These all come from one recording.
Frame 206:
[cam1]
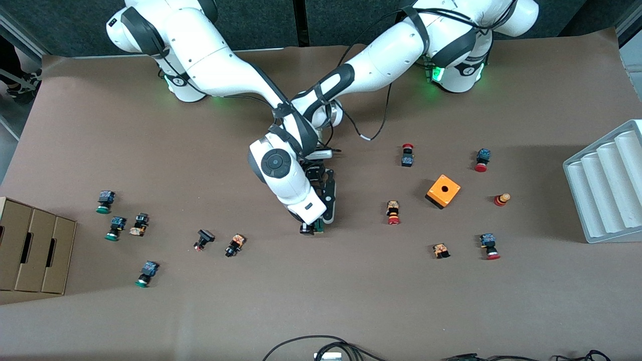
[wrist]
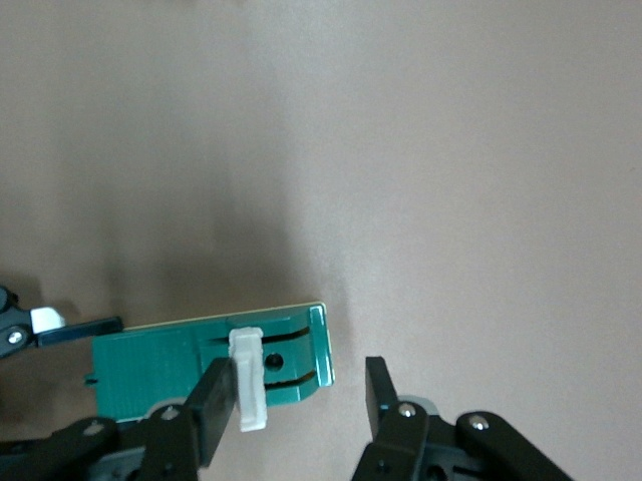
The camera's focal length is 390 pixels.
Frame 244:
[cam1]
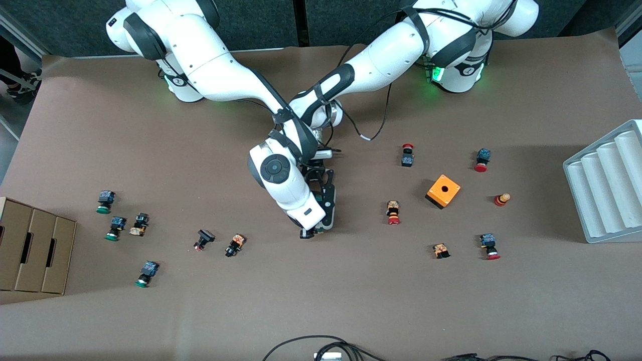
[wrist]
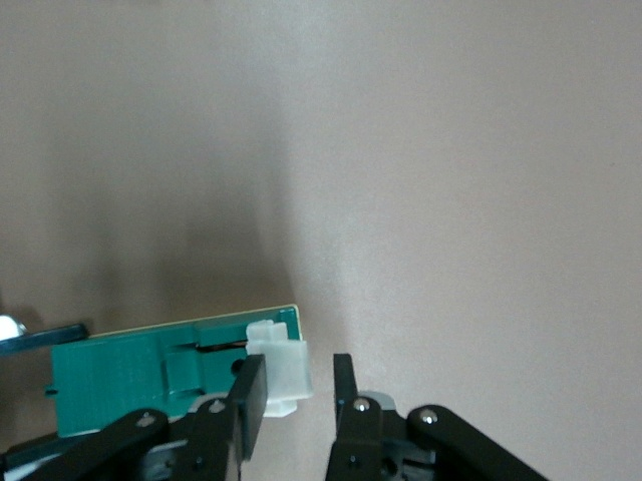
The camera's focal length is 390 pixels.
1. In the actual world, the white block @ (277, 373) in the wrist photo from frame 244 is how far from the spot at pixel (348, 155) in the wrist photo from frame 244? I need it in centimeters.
About 13.4 centimetres.
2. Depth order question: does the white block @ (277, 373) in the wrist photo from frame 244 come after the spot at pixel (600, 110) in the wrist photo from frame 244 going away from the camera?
No.
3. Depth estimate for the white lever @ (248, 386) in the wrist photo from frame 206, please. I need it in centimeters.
About 15.0 centimetres.
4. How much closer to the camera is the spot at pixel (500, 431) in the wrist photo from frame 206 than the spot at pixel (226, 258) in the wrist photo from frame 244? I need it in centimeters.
11.9 centimetres.
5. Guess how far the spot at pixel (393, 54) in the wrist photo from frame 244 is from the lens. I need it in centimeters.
About 24.3 centimetres.
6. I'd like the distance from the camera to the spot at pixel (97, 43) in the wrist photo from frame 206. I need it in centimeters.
About 22.8 centimetres.
